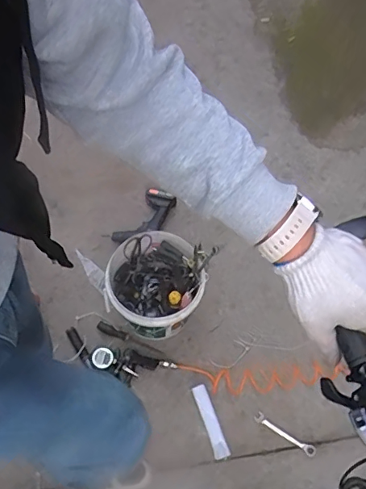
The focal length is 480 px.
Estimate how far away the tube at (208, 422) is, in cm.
138.6
